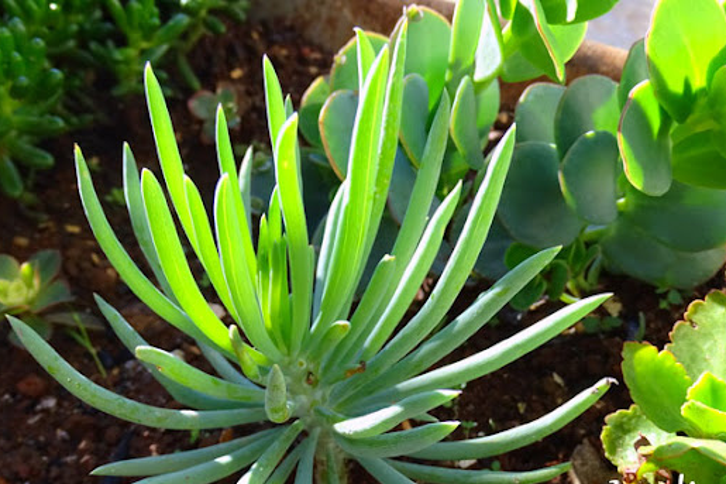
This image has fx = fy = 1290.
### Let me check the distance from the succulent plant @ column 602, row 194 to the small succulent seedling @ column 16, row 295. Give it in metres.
Looks like 0.243 metres.

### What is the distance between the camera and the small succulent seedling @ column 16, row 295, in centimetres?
Approximately 53.6 centimetres.

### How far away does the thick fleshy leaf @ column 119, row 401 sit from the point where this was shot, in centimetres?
Depth: 41.5 centimetres.

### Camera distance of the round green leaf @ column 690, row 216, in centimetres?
The depth is 49.2 centimetres.

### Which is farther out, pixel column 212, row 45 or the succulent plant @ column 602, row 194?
Pixel column 212, row 45 is further away.

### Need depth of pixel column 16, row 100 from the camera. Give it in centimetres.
It's about 56.6 centimetres away.

